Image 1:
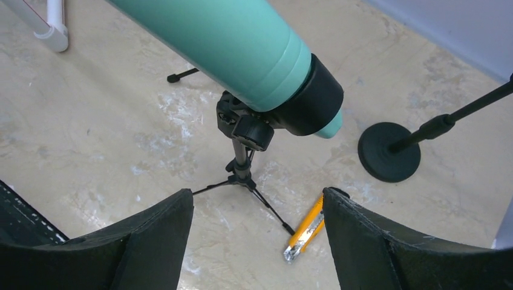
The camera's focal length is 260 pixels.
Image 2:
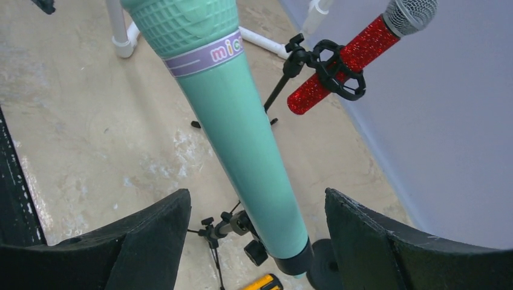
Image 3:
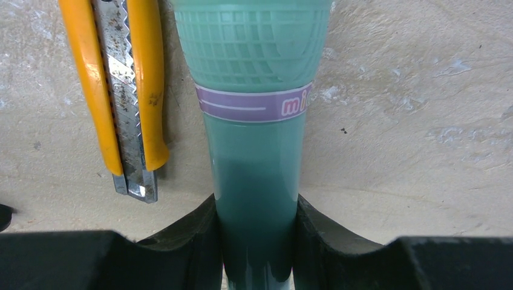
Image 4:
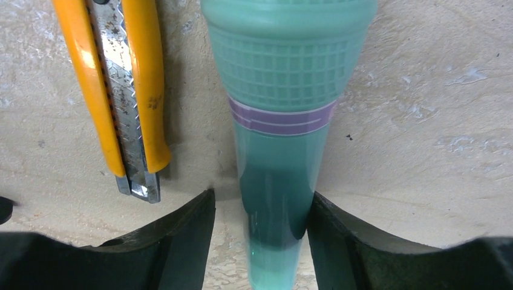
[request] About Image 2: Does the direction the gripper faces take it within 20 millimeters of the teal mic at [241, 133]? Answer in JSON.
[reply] {"result": false}
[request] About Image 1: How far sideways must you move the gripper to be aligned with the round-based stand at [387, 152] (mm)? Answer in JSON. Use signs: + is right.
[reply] {"right_mm": 220}
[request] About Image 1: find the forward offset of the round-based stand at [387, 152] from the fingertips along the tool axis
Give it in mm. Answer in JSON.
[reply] {"result_mm": 222}
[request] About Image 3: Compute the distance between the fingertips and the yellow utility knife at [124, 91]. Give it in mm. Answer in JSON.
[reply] {"result_mm": 85}
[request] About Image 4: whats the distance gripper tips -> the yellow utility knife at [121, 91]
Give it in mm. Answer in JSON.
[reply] {"result_mm": 86}
